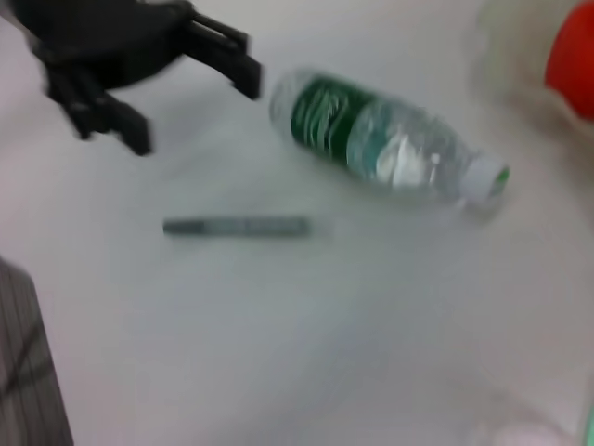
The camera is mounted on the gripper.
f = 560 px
Q: Give me the range from the camera to the spot at pixel 199,76. Use cm. Number only.
A: 54.6
Q: How far apart are the spot at pixel 199,76 and the spot at pixel 124,46 in real space, point to point? Use cm. Number only.
A: 22.5
Q: The spot at pixel 159,220 from the spot at pixel 238,365, distance? Use cm. Number only.
A: 14.9
Q: How much distance separates the camera from the spot at pixel 528,40? Use cm. Number only.
A: 42.8
Q: Tell me: the spot at pixel 38,398 or the spot at pixel 238,365, which is nearer the camera?
A: spot at pixel 238,365
Q: I need to know: is the spot at pixel 124,46 nearer the camera than the spot at pixel 159,220 is?
A: yes
Q: What's the distance from my viewpoint to the spot at pixel 405,29? Use cm. Number only.
A: 50.9
